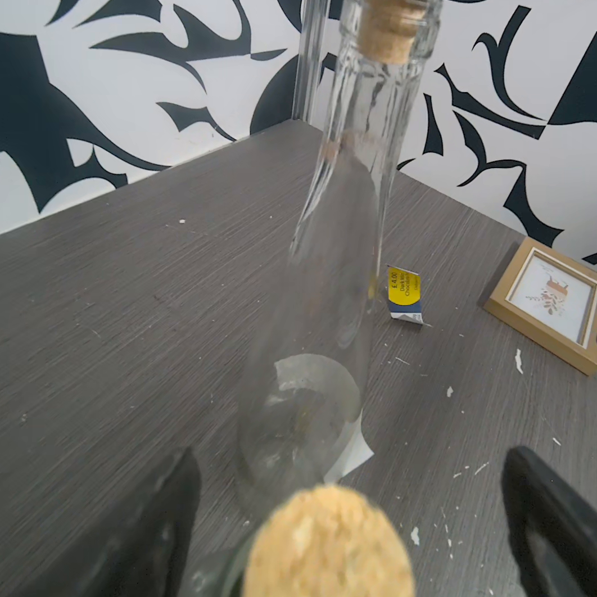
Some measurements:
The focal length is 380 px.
(1) gripper to the loose yellow label at column 404, row 293: go left or go right?
Solution: right
(2) how far is the cork at column 328, row 546 off the gripper centerline, left or right (inches)?
Solution: 0.1 inches left
(3) How far ahead along the tool axis is the loose yellow label at column 404, row 293 from the TCP (inches)?
Solution: approximately 13.6 inches
